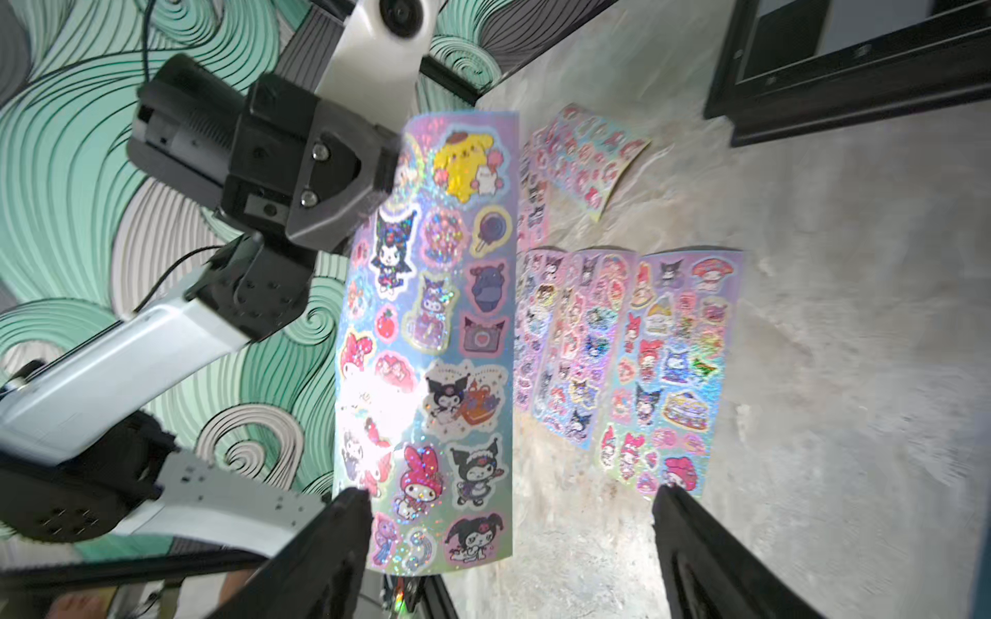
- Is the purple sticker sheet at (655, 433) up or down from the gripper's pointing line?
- Down.
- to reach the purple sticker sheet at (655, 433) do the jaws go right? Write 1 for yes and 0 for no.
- 1
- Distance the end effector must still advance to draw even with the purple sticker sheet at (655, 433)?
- Approximately 12.6 cm.
